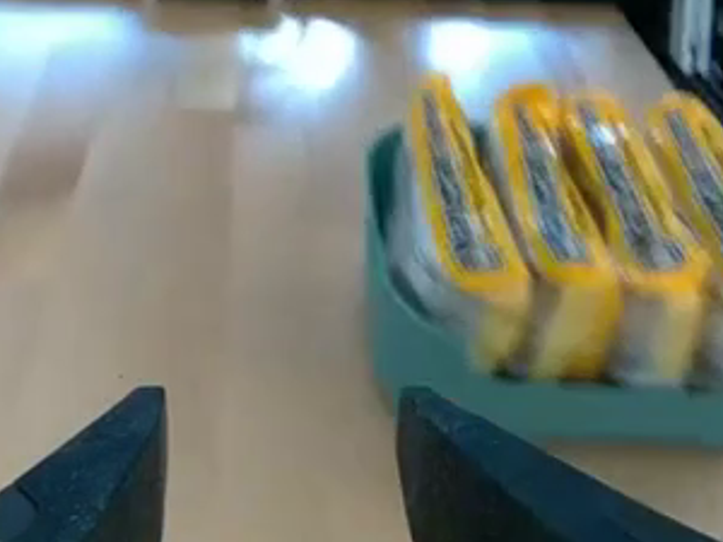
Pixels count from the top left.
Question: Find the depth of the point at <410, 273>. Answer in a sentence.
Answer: The picture puts the point at <410, 273> at a depth of 31.4 cm.

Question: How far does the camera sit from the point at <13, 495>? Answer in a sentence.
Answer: Seen from the camera, the point at <13, 495> lies at a depth of 6.8 cm.

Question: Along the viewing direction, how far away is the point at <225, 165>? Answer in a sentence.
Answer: The range from the camera to the point at <225, 165> is 48.8 cm.

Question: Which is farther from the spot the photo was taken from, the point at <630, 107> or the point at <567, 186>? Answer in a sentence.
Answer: Comparing the point at <630, 107> with the point at <567, 186>, the object at greater depth is the point at <630, 107>.

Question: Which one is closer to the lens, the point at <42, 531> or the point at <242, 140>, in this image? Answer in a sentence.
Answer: Comparing the point at <42, 531> and the point at <242, 140>, the smaller distance from the camera belongs to the point at <42, 531>.

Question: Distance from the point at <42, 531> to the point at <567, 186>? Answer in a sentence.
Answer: Going straight from the point at <567, 186> to the point at <42, 531> covers 29.5 cm.

